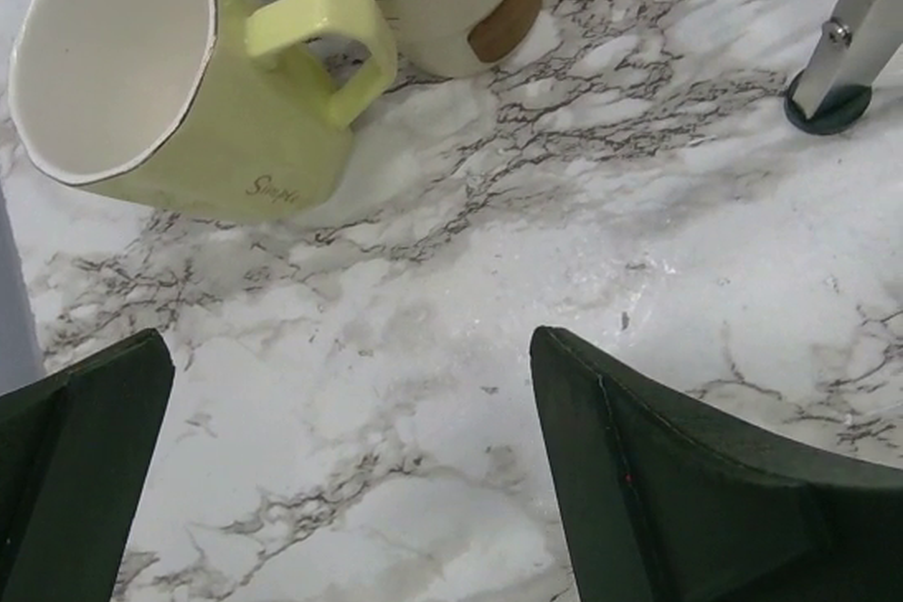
How far in front of the end effector tip, along its axis, is the yellow mug at [164, 89]? Around 0.092 m to go.
How far should you strafe to line up with the yellow mug at [164, 89]? Roughly 0.061 m left for the yellow mug at [164, 89].
